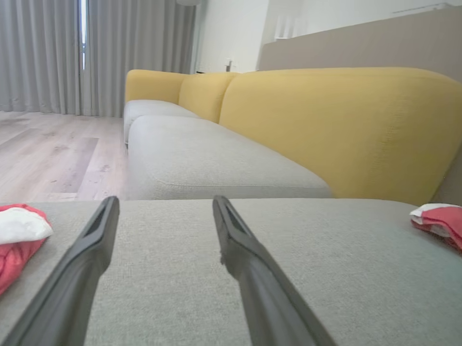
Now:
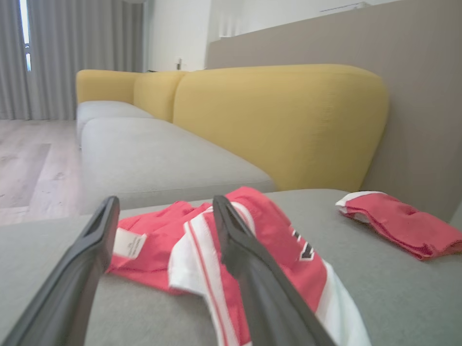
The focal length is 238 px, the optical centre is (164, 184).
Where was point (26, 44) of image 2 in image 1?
[83, 44]
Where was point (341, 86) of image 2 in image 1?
[418, 90]
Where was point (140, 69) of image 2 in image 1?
[187, 70]
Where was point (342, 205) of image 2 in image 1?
[418, 215]
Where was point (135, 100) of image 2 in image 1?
[181, 100]
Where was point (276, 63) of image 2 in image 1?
[338, 66]
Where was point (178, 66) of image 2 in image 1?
[227, 68]
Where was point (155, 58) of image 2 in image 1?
[204, 59]
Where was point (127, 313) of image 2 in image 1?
[197, 290]
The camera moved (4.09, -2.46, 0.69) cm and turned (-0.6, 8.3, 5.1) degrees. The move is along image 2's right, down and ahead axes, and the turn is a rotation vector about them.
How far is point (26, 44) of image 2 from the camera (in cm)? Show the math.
Same point in image 1: (83, 44)
Lens distortion: small
Without the rotation = (83, 44) rotated by (0.6, -8.3, -5.1) degrees = (28, 41)
Parallax in y = 41 - 44 = -3 px, too small to triangulate
Depth ≈ 290.7 cm
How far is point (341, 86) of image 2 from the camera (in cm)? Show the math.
Same point in image 1: (418, 90)
Lens distortion: too large to triangulate
Depth ≈ 63.0 cm
